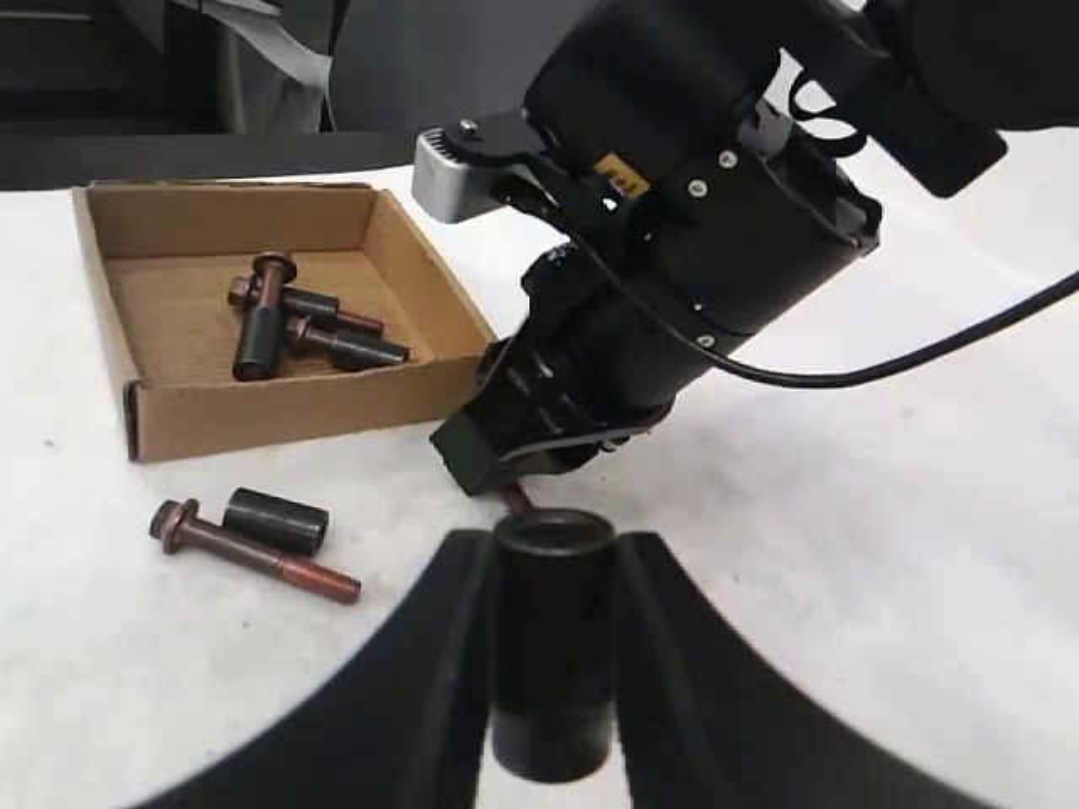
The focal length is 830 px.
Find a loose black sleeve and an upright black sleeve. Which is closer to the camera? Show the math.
Loose black sleeve: pixel (275, 516), depth ≈ 30.1 cm
Upright black sleeve: pixel (548, 673), depth ≈ 10.2 cm
Compare the depths: 10.2 < 30.1
Closer to the camera: upright black sleeve
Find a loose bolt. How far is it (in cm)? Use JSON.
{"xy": [253, 551], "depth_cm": 29.2}
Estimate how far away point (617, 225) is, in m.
0.266
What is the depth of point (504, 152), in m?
0.263
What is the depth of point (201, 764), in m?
0.242
